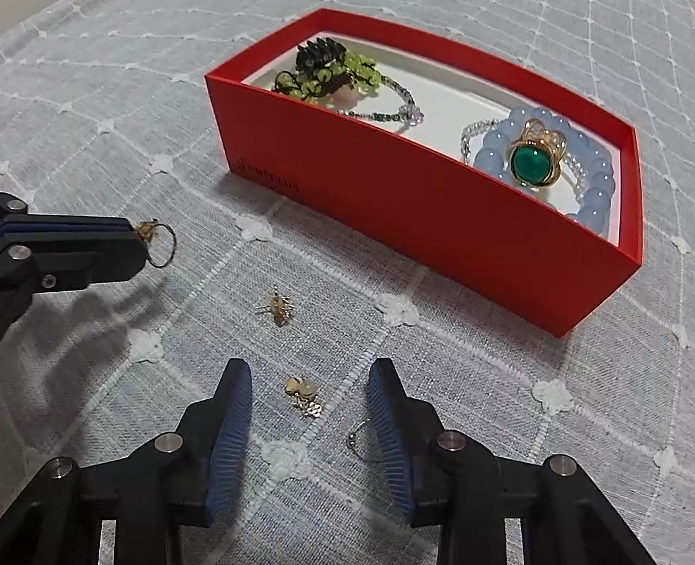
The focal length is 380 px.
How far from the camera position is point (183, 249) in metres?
0.157

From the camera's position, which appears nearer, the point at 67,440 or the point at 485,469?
the point at 485,469

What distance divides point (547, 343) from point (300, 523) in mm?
114

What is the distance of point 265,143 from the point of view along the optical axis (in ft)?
0.497

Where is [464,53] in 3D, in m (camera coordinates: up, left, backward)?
(0.112, -0.061, -0.158)

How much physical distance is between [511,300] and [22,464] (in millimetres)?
208

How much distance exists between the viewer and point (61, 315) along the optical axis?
133mm

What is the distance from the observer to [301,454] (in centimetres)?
11.6

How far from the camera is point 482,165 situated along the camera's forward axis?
0.137 m

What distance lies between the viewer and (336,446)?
0.389ft

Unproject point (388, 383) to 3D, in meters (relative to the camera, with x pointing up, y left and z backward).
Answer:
(-0.029, -0.012, -0.107)

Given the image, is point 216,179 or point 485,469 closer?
point 485,469

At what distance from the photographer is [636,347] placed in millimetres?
138

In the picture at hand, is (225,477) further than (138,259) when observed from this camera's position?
No

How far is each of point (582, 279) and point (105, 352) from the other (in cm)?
17.9

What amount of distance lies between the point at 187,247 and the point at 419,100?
12.5 cm

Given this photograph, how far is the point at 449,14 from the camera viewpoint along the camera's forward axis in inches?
12.75

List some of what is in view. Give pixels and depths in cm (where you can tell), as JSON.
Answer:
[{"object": "red box", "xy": [422, 226], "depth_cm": 14.1}, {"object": "gold hoop earring", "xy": [160, 244]}, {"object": "green-stone ring", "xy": [534, 164]}, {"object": "black clip", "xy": [319, 54], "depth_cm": 15.4}, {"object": "grey-blue checked bedcover", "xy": [602, 412], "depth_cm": 12.2}]
